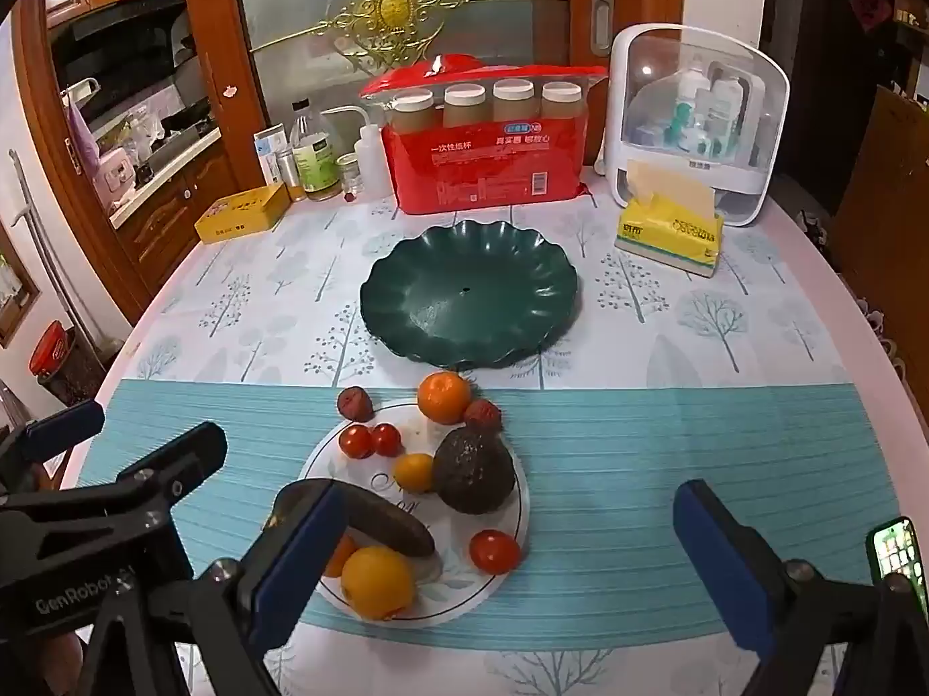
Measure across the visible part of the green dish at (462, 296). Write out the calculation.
Real span ≈ 23.8 cm
Edge pixels: (360, 295), (576, 295)
Span in the image = 576 - 360 = 216 px
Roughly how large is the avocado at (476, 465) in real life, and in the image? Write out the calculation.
Real span ≈ 6.3 cm
Edge pixels: (455, 510), (493, 432)
Span in the image = sqrt((493 - 455)^2 + (510 - 432)^2) = 87 px
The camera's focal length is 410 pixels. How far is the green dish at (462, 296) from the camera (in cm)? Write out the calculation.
Depth = focal length * real span / span in the image = 410 * 23.8 / 216 = 45.2 cm
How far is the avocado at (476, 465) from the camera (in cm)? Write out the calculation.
Depth = focal length * real span / span in the image = 410 * 6.3 / 87 = 29.7 cm
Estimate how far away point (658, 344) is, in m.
0.41
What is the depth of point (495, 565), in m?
0.26
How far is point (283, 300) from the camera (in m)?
0.48
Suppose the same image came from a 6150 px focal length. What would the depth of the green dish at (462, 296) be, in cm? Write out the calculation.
Depth = focal length * real span / span in the image = 6150 * 23.8 / 216 = 677.6 cm
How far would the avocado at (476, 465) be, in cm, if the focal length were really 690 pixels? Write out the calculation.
Depth = focal length * real span / span in the image = 690 * 6.3 / 87 = 50.0 cm
